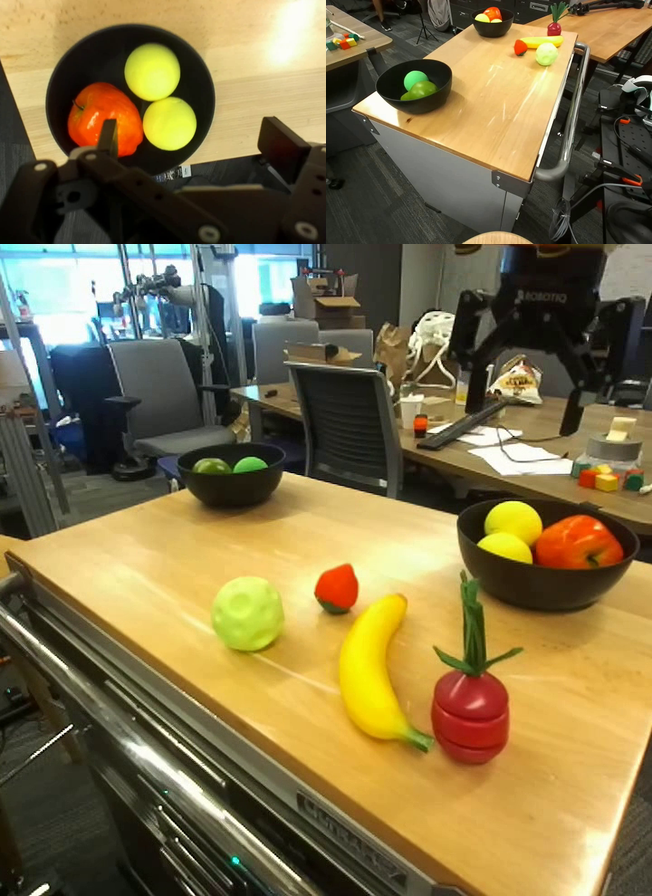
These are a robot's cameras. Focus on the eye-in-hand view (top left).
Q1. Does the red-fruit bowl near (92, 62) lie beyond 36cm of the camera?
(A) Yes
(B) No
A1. B

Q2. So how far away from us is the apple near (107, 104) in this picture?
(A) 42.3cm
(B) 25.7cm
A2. B

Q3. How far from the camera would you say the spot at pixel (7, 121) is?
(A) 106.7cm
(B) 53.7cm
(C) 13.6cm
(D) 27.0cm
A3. A

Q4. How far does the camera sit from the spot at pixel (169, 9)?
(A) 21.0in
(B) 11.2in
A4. B

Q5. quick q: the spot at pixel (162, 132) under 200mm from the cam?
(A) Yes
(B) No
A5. B

